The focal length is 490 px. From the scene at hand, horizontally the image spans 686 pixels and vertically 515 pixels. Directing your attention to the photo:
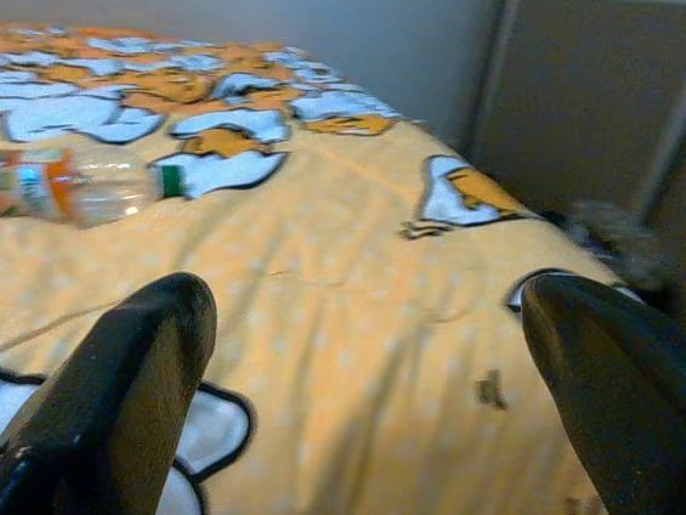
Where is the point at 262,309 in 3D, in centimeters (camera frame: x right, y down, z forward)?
(-5.3, 3.4, 32.3)

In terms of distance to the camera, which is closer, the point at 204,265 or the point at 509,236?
the point at 204,265

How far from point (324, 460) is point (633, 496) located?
23.0 centimetres

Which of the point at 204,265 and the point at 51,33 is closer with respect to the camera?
the point at 204,265

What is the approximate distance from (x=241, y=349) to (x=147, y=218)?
15.5 cm

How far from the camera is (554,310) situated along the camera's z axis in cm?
9.2

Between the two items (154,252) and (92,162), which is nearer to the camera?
(154,252)

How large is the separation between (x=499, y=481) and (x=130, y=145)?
1.500 ft

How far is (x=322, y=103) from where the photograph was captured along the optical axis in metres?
0.723

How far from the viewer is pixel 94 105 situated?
0.618m

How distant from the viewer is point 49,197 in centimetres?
37.3

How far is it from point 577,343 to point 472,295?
0.931 ft

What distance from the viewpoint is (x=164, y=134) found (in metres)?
0.546

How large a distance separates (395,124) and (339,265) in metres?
0.382

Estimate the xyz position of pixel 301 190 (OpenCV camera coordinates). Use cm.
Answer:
(-3.9, -6.3, 46.0)

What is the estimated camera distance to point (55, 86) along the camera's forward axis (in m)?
0.721

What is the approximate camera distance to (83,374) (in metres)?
0.063

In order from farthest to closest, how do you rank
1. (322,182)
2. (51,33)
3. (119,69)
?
(51,33) > (119,69) > (322,182)

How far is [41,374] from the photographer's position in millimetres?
262

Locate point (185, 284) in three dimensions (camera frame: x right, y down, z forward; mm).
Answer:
(-30, 5, 93)

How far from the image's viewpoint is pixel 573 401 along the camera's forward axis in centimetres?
8.7

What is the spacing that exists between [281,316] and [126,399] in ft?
0.857

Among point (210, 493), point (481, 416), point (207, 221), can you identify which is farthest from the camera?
point (207, 221)
